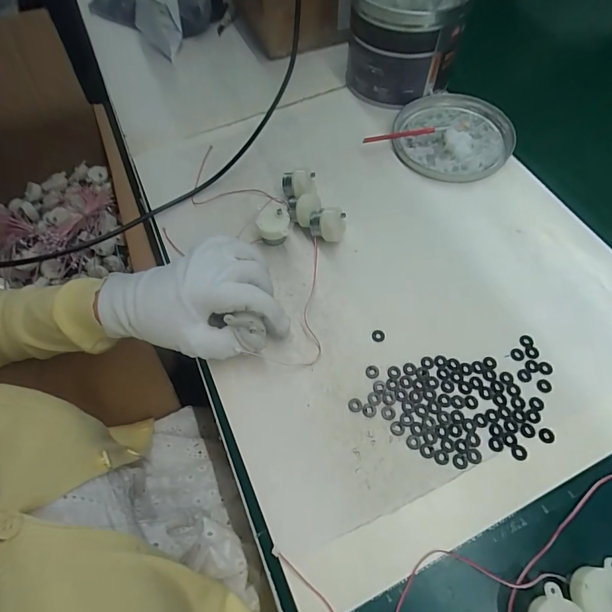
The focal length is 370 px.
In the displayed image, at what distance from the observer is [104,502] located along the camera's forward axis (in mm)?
243

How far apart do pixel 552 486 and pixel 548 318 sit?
0.137 meters

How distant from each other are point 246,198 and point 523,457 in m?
0.339

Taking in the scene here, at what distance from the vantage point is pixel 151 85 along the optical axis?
19.62 inches

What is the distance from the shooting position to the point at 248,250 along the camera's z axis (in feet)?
1.035

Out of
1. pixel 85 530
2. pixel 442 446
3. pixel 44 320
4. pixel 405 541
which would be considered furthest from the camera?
pixel 44 320

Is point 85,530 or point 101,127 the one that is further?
point 101,127

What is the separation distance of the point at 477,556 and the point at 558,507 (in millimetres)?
68

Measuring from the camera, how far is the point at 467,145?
416mm

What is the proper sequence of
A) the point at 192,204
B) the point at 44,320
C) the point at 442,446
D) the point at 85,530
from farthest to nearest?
the point at 192,204 → the point at 44,320 → the point at 442,446 → the point at 85,530

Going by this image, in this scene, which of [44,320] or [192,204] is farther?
[192,204]

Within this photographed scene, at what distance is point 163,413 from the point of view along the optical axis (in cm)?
42.2

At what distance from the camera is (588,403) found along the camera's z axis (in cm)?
28.8

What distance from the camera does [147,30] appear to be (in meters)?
0.507

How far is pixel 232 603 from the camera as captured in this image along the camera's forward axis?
28.8cm

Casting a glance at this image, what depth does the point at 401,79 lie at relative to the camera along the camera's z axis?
0.418m

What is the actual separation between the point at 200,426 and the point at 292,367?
180 millimetres

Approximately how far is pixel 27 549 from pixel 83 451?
0.078m

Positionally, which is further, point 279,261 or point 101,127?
point 101,127

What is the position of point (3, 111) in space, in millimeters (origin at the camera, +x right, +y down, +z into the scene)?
(-463, -298, 574)

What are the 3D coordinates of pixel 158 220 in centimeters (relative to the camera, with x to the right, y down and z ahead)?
(-15.0, -8.8, 38.3)

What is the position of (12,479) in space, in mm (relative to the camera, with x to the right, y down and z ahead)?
(-161, 95, 206)

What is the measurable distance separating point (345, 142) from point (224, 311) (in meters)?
0.257
